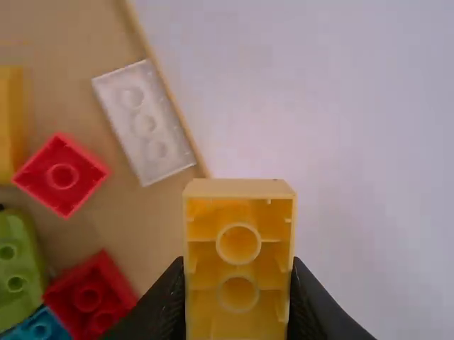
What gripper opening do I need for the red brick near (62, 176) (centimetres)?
approx. 3.2 cm

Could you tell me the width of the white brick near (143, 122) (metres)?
approx. 0.034 m

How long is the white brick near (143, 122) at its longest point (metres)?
approx. 0.064 m

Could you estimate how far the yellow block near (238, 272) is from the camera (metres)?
approx. 0.082 m

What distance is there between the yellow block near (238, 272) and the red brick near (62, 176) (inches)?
approx. 4.3 in

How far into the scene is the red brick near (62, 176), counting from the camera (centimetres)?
approx. 13.9 cm

